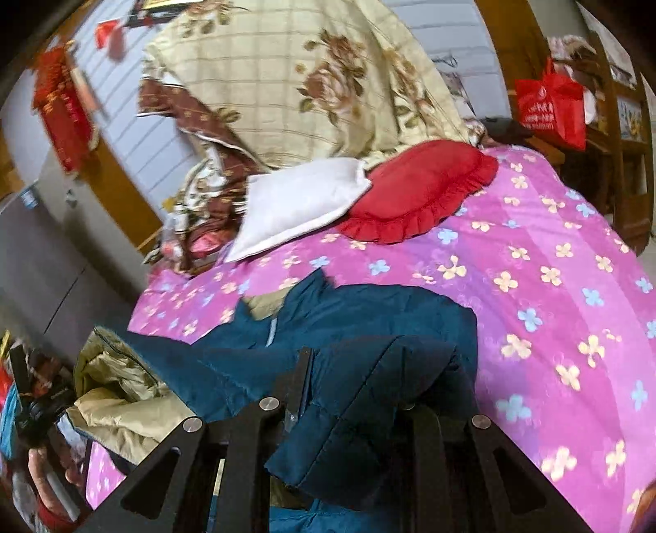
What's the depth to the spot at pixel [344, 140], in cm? 73
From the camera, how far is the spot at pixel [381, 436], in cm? 7
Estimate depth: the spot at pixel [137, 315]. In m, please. 0.76
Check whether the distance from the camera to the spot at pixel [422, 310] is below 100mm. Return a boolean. false
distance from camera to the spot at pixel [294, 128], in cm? 75
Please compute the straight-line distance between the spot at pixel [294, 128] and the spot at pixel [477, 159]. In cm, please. 61
